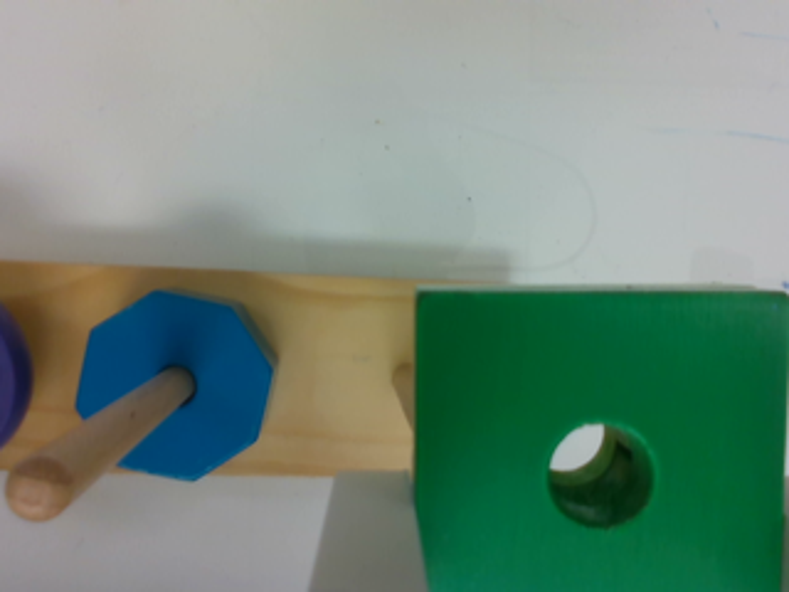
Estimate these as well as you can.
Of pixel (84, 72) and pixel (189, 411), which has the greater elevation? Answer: pixel (189, 411)
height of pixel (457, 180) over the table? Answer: 0mm
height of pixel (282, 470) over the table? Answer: 18mm
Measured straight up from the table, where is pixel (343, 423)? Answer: 19mm
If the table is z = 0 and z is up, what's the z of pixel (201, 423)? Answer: 48mm
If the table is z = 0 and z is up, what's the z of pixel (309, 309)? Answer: 19mm
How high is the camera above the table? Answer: 340mm
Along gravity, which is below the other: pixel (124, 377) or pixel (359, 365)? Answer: pixel (359, 365)
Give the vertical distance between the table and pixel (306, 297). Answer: 19mm
